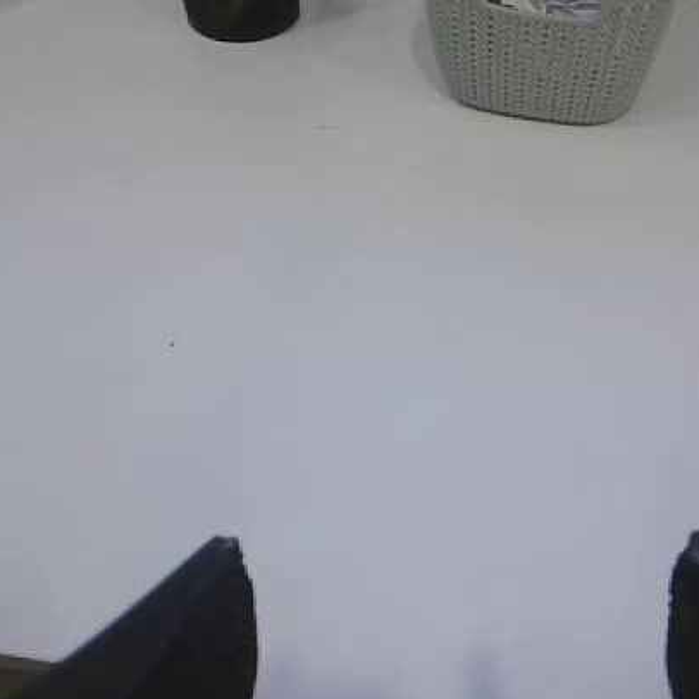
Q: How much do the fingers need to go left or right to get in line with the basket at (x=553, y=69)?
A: 6.4 cm right
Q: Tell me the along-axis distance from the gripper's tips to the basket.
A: ~42.9 cm
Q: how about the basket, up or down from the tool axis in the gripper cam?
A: up
